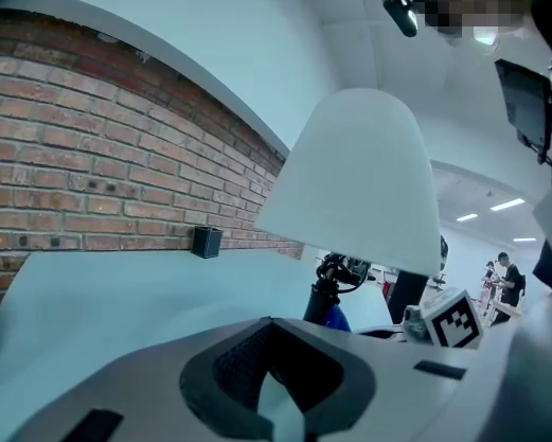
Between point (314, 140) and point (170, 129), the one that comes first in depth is point (314, 140).
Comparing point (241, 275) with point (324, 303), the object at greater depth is point (241, 275).
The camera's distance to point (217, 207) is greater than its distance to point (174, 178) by 214 mm.
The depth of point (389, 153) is 107 mm.
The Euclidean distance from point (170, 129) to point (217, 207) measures 405 mm.
